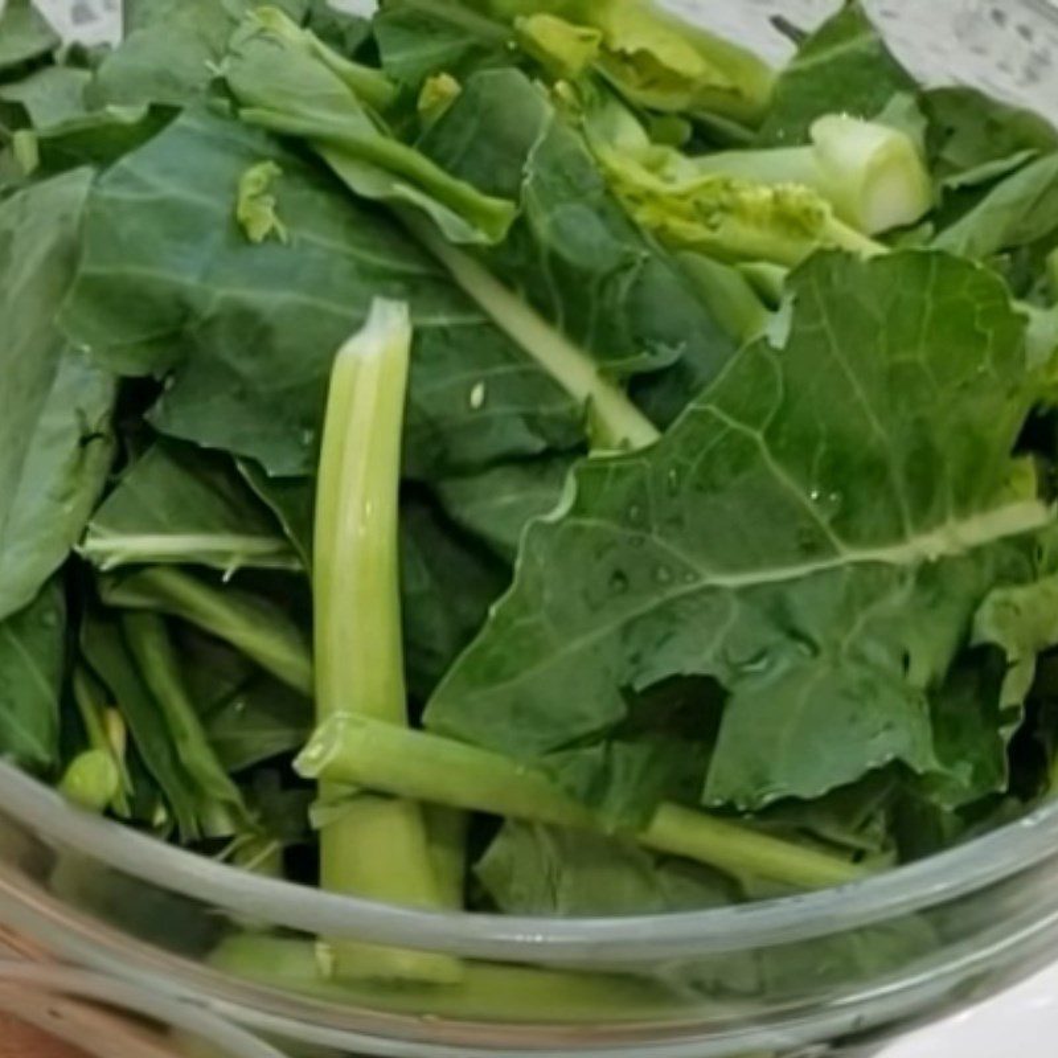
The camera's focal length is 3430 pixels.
In this image, the depth of the dark green leaf at pixel column 782, row 544 is roughly 47.8 centimetres.
